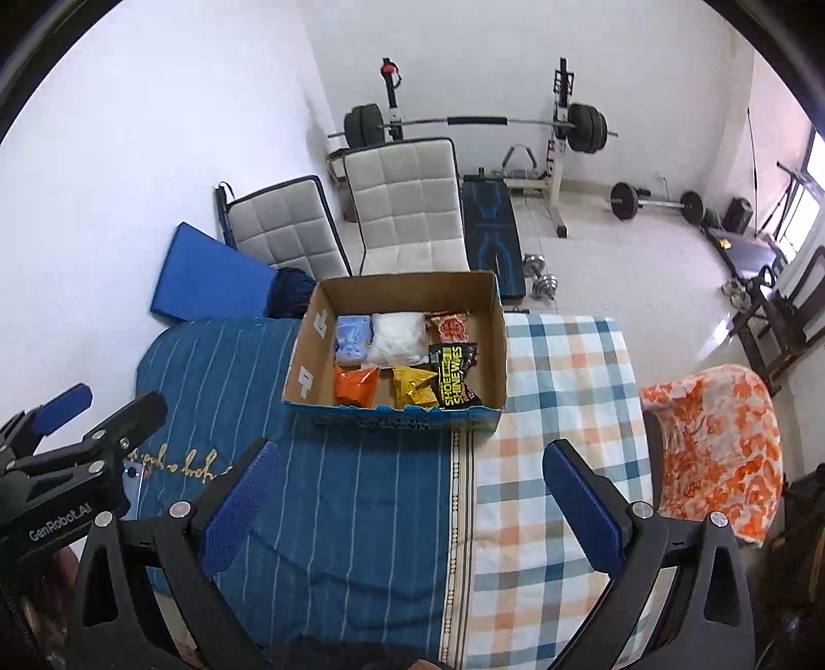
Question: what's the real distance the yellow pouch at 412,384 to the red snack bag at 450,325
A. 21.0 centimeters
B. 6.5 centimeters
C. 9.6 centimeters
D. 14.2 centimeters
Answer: D.

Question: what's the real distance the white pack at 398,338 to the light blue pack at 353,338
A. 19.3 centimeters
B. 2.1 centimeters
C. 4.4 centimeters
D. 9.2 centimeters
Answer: D.

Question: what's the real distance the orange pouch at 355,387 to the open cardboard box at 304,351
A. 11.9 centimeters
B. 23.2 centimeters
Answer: A.

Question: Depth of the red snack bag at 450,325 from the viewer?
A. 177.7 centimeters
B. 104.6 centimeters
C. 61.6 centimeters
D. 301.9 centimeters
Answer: C.

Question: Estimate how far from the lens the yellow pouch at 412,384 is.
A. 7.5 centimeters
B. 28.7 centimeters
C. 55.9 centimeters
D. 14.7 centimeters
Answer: C.

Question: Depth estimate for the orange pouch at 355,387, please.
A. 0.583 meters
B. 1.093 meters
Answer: A.

